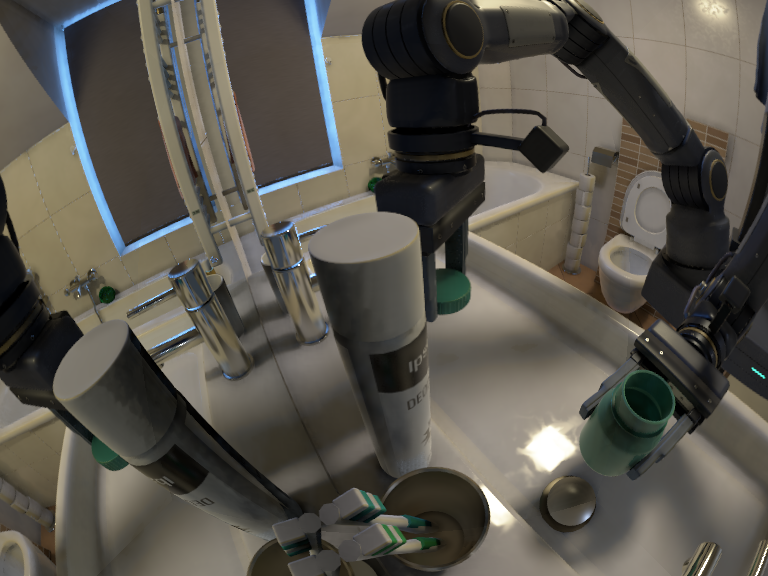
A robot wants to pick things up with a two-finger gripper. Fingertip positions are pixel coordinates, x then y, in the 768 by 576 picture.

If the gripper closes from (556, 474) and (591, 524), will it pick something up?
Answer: Yes

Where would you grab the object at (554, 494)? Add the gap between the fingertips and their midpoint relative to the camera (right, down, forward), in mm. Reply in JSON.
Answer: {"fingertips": [[551, 477], [588, 528]], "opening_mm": 82, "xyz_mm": [211, 243, 252]}

